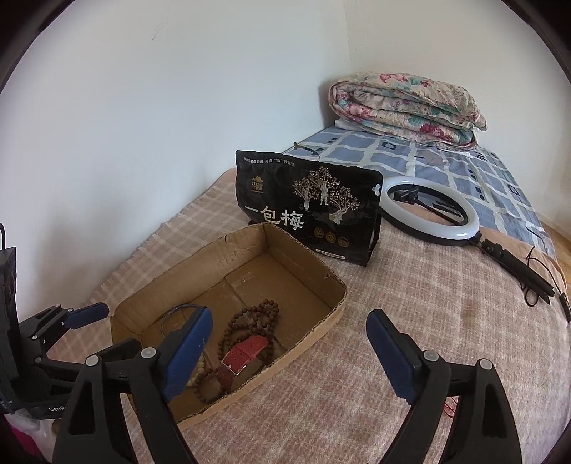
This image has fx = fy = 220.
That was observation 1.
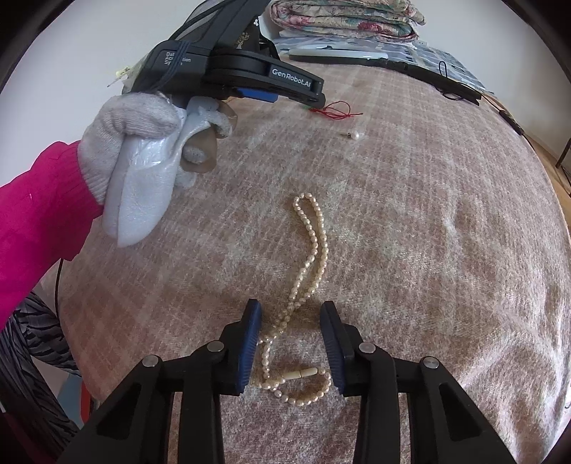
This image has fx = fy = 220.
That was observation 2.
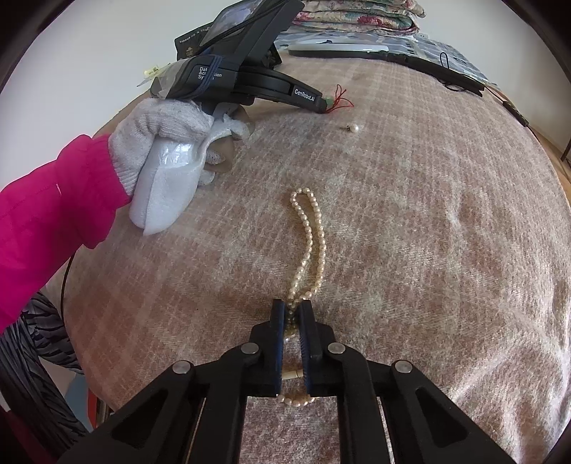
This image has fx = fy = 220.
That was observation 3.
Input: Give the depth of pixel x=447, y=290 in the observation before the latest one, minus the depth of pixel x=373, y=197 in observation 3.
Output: -33 mm
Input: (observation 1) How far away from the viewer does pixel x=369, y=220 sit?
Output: about 259 mm
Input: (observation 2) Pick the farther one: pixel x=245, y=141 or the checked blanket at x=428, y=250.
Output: pixel x=245, y=141
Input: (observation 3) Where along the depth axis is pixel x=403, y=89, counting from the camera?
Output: about 222 mm
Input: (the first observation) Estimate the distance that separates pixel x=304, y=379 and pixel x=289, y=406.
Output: about 35 mm
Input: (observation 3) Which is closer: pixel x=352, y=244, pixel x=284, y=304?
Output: pixel x=284, y=304
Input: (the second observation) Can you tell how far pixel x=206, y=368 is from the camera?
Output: about 64 mm
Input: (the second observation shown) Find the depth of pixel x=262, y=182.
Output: about 178 mm
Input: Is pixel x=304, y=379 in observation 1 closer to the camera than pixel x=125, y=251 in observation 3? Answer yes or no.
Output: no
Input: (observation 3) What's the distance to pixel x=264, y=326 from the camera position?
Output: about 93 mm
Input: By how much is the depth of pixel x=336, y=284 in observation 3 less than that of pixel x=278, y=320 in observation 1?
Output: 136 mm
